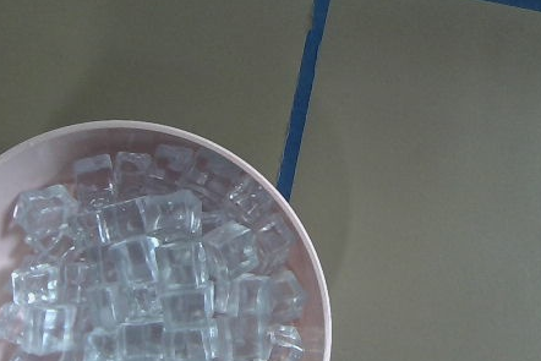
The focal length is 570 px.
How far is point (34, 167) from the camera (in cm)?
29.2
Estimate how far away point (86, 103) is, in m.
0.365
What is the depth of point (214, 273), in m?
0.307
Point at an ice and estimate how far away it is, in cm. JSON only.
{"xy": [92, 170], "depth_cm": 31.4}
